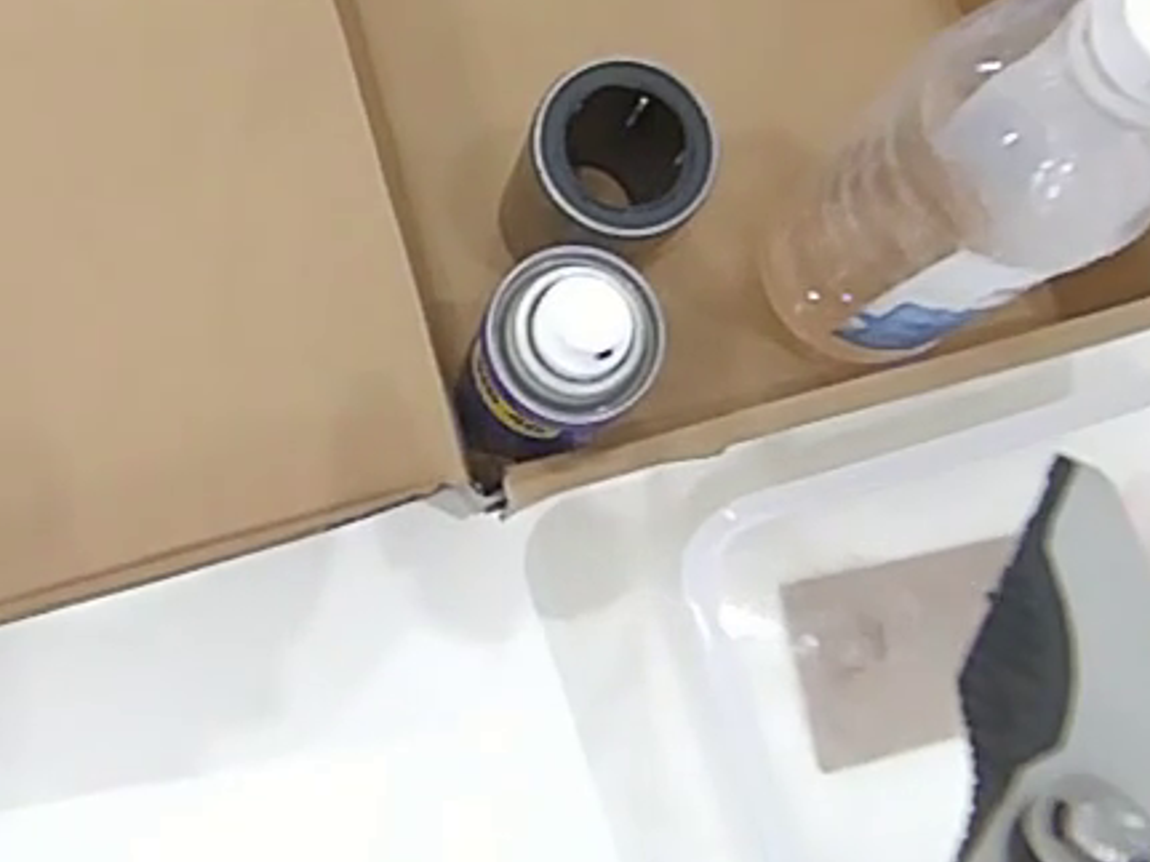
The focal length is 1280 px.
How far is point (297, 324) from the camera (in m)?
0.339
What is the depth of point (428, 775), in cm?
38.9
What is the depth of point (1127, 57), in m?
0.239
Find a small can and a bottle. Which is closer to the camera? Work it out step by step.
Small can: at (561, 356), depth ≈ 30.2 cm
Bottle: at (1036, 142), depth ≈ 26.7 cm
Compare the depths: 26.7 < 30.2
Closer to the camera: bottle
